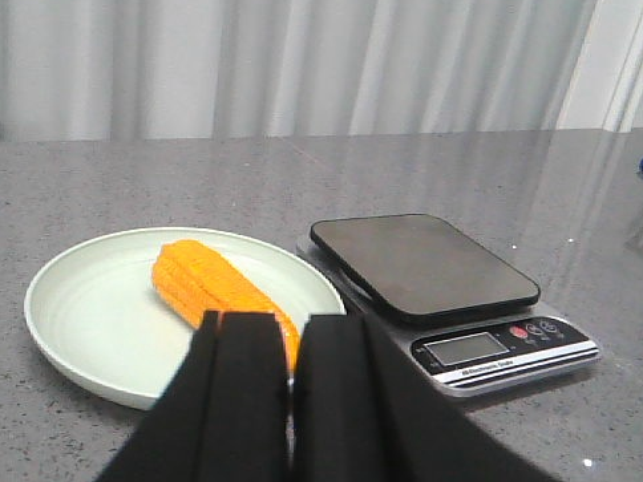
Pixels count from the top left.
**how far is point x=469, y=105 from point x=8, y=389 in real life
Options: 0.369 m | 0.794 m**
0.794 m

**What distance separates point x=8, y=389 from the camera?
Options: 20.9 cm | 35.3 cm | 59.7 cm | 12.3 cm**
35.3 cm

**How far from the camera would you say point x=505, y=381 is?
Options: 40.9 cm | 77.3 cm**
40.9 cm

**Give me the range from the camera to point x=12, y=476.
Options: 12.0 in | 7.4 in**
12.0 in

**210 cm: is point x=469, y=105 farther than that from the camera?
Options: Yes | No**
No

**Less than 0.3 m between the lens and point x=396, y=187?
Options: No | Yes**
No

